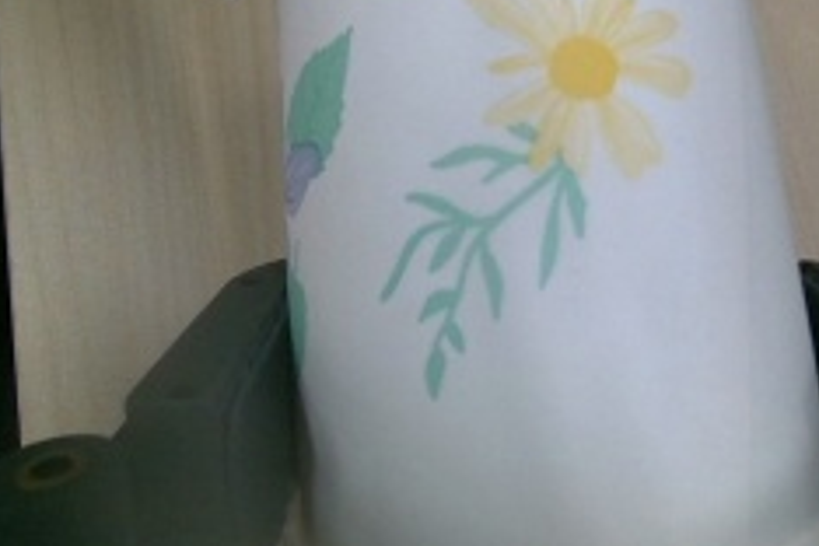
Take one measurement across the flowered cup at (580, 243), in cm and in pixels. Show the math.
True size ≈ 4.3 cm
Endpoints: (290, 248), (787, 241)
Size in pixels = sqrt((787 - 290)^2 + (248 - 241)^2) = 497 px
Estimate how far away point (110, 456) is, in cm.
5.6
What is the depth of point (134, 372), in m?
0.15
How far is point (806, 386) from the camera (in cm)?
6.5
